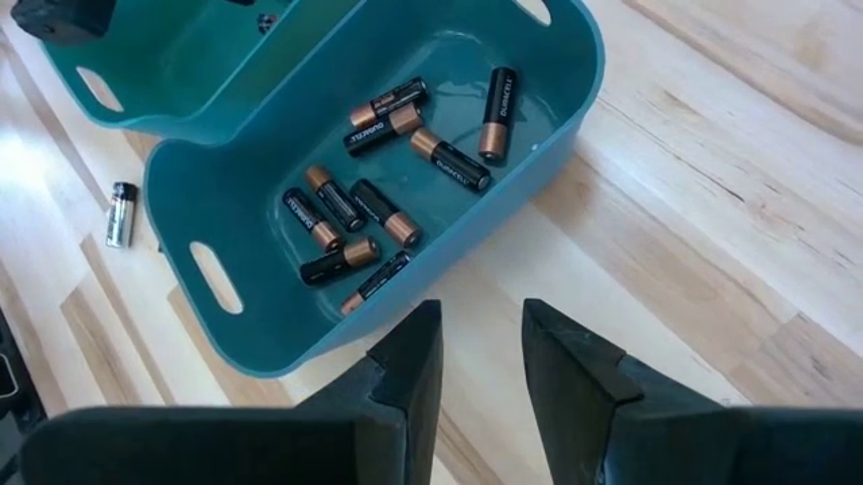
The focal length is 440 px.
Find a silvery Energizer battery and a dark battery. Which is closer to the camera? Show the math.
Silvery Energizer battery: at (122, 216), depth: about 32.7 cm
Dark battery: at (411, 93), depth: about 25.5 cm
Depths: 25.5 < 32.7
Closer: dark battery
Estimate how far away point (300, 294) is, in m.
0.260
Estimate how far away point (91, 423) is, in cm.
3.5
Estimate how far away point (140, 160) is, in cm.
34.4
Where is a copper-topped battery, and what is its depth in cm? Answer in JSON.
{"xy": [370, 197], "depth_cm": 25.2}
